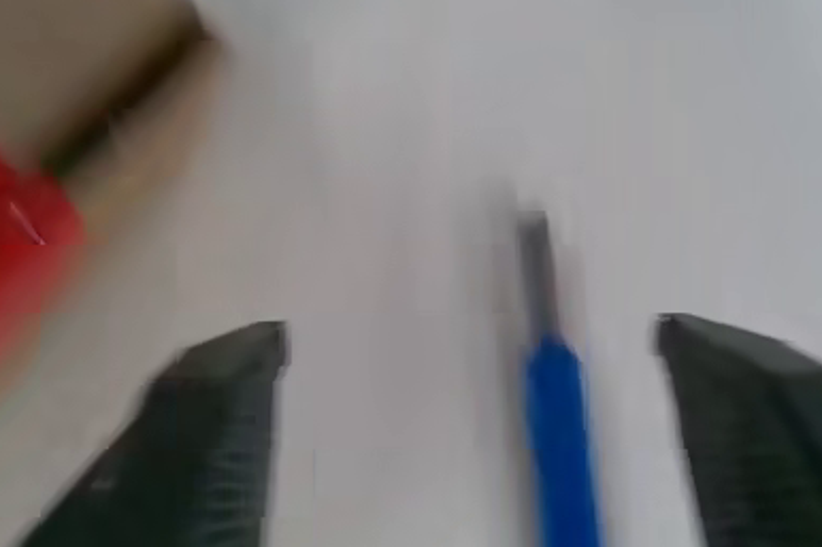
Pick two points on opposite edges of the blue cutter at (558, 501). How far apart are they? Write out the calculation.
True span ≈ 1.1 cm
Edges: (538, 504), (595, 497)
Apparent span = √((595 - 538)² + (504 - 497)²) = 57 px
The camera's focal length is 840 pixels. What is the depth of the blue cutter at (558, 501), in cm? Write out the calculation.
Distance from the camera = focal length × true span / apparent span = 840 × 1.1 / 57 = 16.2 cm
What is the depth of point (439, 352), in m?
0.171
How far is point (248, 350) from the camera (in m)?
0.088
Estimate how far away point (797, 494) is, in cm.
6.9
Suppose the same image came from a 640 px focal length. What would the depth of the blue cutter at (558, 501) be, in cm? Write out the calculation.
Distance from the camera = focal length × true span / apparent span = 640 × 1.1 / 57 = 12.4 cm
